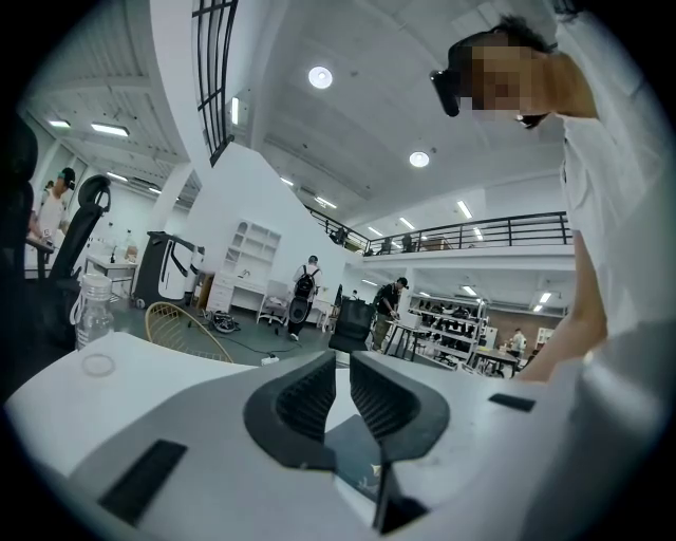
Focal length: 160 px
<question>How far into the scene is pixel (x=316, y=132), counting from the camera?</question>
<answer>436.1 centimetres.</answer>
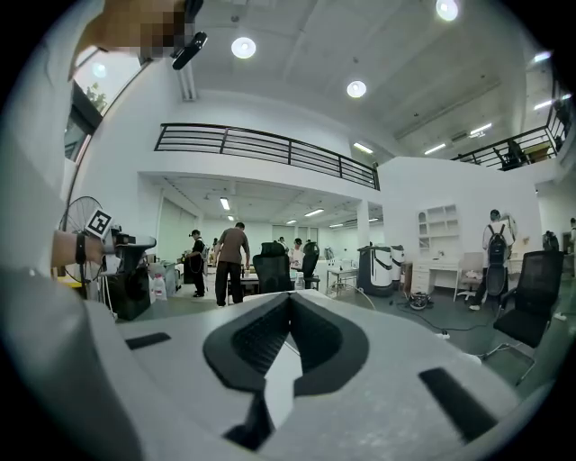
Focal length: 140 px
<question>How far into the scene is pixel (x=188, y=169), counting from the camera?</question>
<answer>212.2 centimetres.</answer>
